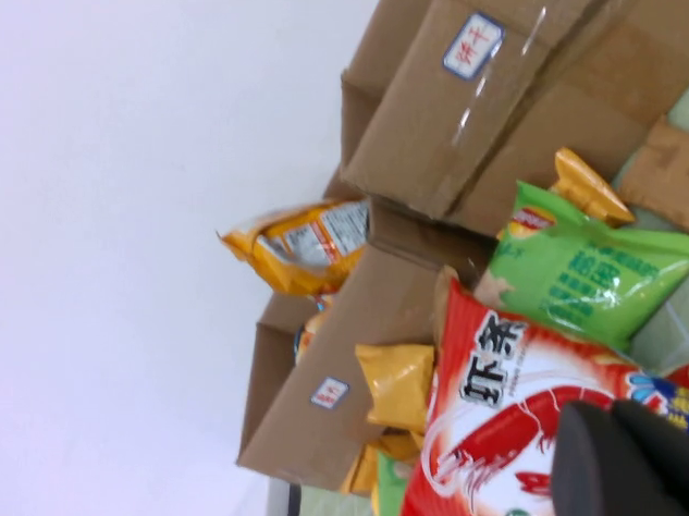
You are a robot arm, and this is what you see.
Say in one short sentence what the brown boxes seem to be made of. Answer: They seem to be made of cardboard.
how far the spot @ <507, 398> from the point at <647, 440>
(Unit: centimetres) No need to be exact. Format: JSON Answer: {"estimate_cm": 27}
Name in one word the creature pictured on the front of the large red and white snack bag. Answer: Shrimp
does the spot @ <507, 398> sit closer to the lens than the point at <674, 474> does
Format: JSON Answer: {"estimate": false}
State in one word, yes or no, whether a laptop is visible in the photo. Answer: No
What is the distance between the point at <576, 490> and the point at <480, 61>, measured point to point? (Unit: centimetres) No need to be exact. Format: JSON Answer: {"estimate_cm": 38}
